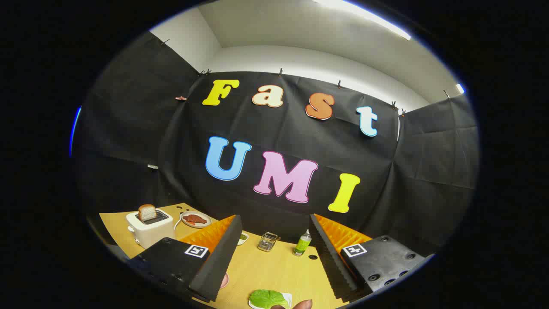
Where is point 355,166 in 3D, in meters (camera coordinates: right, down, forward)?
(0.476, 0.044, 0.778)

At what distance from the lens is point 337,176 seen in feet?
2.58

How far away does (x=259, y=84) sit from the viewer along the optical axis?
0.93 meters

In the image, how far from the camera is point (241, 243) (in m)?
0.60

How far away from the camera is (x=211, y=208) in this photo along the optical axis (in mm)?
846

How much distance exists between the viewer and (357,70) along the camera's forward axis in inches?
34.74

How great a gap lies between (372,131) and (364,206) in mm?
568

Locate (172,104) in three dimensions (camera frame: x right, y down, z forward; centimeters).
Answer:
(-93.8, -56.2, 89.0)

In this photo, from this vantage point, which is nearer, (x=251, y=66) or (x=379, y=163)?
(x=379, y=163)

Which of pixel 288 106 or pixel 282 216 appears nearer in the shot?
pixel 282 216

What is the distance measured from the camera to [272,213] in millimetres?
803

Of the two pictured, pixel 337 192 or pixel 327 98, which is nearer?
pixel 337 192

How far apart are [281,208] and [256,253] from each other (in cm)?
34.7

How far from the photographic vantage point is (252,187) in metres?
0.83

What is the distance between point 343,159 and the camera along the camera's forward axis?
792 millimetres

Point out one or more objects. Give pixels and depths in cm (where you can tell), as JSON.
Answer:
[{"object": "white tray", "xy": [286, 297]}, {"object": "wooden table", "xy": [274, 268]}, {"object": "small glass container", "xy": [268, 241]}, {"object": "green bottle", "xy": [302, 243], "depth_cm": 56.3}, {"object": "leafy greens", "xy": [267, 298]}, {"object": "white toaster", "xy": [151, 229]}]

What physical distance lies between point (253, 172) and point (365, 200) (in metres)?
0.75

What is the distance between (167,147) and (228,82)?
0.81 m
